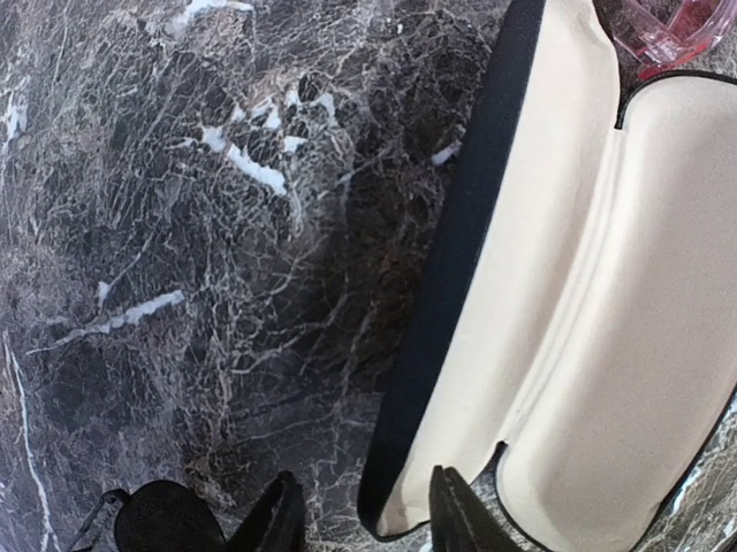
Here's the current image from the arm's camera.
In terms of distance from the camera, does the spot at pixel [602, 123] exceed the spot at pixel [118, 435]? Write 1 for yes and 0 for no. 0
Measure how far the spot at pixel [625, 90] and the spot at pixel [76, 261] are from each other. Just about 219 millimeters.
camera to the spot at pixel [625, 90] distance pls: About 97 millimeters.
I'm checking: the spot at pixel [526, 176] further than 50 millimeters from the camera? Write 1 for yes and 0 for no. 1
